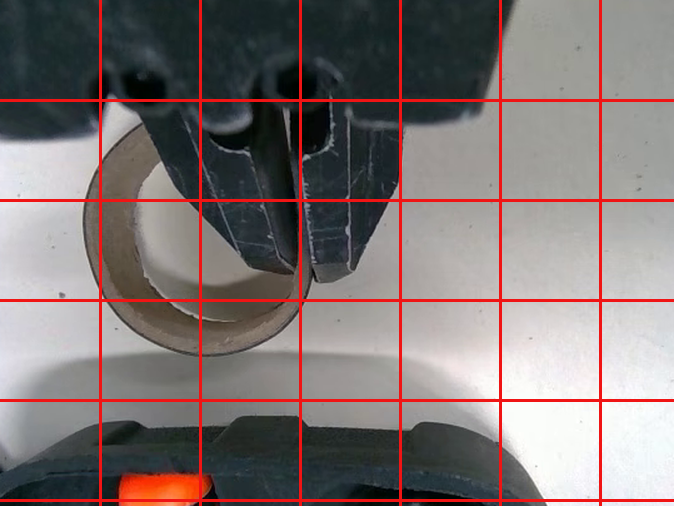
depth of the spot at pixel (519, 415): 11 cm
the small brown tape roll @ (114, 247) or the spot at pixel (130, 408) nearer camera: the small brown tape roll @ (114, 247)
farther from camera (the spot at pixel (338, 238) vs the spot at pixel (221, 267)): the spot at pixel (221, 267)
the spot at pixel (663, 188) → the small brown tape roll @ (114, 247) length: 12 cm
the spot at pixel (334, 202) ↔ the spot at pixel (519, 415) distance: 7 cm
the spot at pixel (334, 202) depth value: 7 cm
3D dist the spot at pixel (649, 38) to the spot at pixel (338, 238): 7 cm
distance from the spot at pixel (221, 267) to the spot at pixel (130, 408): 5 cm
